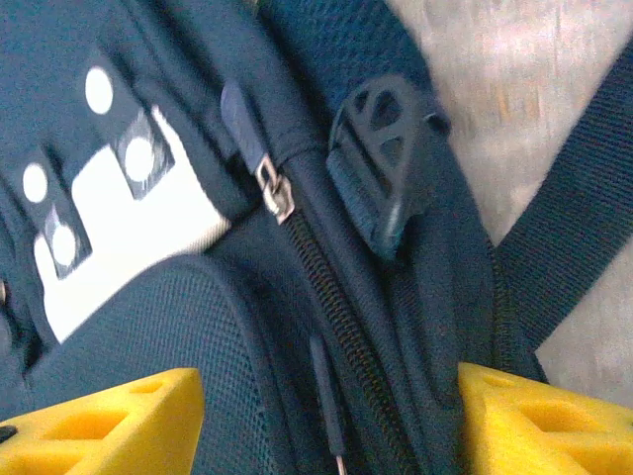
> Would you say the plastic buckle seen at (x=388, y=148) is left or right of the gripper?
I'd say right.
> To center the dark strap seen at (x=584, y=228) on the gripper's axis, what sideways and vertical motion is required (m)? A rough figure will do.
To line the gripper up with the dark strap seen at (x=584, y=228) in its own frame, it should move 0.07 metres to the right and 0.03 metres up.
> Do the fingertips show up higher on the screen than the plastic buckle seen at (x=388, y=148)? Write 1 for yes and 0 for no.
0.
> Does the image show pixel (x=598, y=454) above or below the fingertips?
Pixel (x=598, y=454) appears below the fingertips in the image.
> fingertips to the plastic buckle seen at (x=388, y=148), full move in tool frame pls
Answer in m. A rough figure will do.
Move the gripper 0.01 metres to the right, 0.06 metres up and 0.01 metres forward.
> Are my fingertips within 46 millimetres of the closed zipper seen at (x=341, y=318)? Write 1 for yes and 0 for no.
1
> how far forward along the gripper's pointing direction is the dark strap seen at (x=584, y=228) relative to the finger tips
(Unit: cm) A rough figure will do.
Around 2 centimetres forward.
